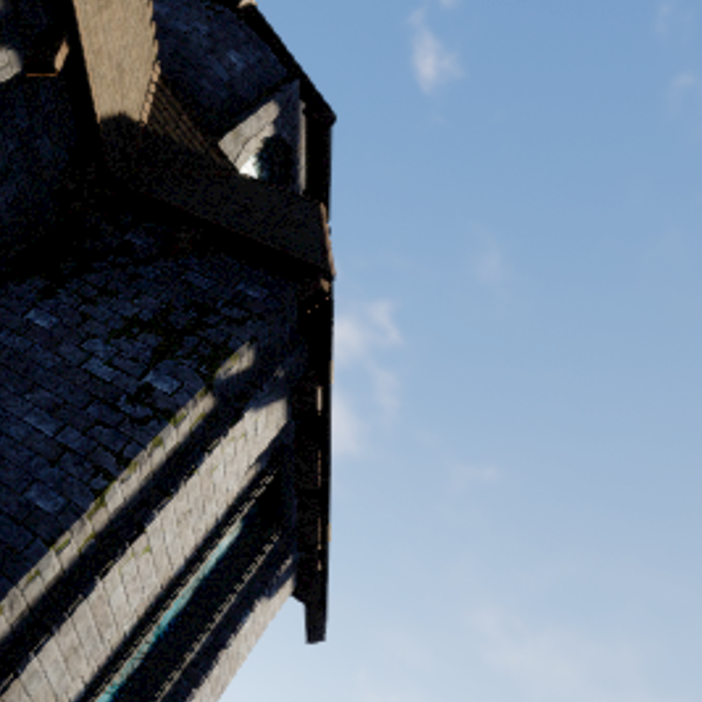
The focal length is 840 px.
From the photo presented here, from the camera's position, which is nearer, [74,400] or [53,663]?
[53,663]

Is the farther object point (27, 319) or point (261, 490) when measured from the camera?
point (261, 490)

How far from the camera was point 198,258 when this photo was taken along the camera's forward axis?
30.4 feet

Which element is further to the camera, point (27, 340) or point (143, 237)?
point (143, 237)

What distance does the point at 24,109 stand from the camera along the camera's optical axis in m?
8.48

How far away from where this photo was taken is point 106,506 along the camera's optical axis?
735 cm

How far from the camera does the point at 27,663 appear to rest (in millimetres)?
6914

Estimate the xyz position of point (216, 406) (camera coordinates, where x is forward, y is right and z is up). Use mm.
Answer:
(8435, -1360, -501)

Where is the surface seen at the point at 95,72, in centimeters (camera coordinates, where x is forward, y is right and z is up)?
(873, -279, 304)

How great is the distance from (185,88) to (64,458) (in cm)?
768

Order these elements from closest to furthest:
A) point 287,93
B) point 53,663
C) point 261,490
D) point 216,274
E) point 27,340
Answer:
point 53,663, point 27,340, point 216,274, point 261,490, point 287,93

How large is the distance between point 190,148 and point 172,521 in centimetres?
602

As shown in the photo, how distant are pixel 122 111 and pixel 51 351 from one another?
3.43 m

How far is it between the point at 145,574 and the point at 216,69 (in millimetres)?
8718

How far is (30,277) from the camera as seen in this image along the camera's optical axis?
898cm

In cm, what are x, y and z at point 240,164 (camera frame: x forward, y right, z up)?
(1407, -194, 325)

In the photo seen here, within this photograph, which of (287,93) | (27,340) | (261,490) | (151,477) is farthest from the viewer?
(287,93)

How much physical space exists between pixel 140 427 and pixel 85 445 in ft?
1.63

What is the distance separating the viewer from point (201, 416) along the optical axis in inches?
324

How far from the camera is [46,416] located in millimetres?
7749

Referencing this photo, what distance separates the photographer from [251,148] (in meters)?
14.2

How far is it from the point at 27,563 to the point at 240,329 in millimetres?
2937

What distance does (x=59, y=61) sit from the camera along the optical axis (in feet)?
25.3
